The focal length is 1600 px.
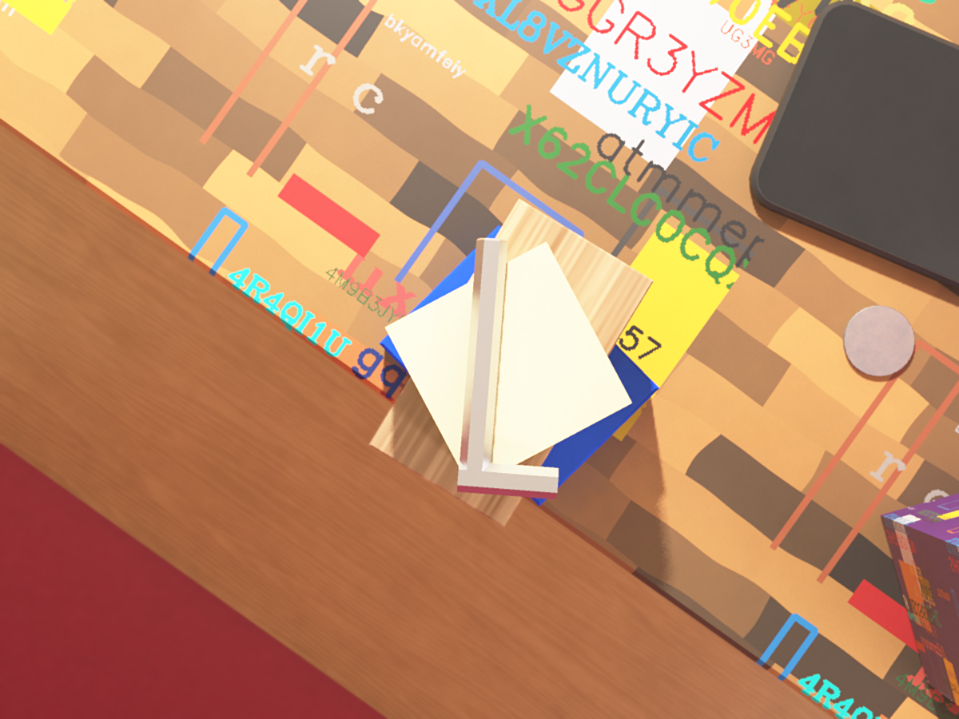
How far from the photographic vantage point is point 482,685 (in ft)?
4.943

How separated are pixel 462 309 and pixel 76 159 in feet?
0.643

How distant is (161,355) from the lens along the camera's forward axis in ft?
4.940

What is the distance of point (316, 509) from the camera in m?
1.506

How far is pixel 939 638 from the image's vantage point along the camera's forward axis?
0.525 metres

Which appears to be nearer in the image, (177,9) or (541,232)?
(541,232)

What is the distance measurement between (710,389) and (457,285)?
0.328 ft

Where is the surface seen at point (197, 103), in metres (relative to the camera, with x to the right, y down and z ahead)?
(-0.099, -0.090, 0.561)

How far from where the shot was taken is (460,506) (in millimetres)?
1506

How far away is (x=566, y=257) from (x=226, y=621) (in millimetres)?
1032

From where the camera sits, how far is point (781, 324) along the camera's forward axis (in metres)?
0.561

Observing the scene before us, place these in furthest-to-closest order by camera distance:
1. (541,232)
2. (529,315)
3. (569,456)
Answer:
(569,456) → (541,232) → (529,315)

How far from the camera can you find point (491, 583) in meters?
1.506

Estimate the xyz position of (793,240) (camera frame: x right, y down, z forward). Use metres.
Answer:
(0.110, -0.042, 0.561)

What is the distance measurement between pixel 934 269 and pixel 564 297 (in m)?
0.181

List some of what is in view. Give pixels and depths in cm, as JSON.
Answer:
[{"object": "cube", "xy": [532, 366], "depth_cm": 43.2}]

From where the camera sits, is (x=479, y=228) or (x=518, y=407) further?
(x=479, y=228)

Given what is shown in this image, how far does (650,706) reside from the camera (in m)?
1.507
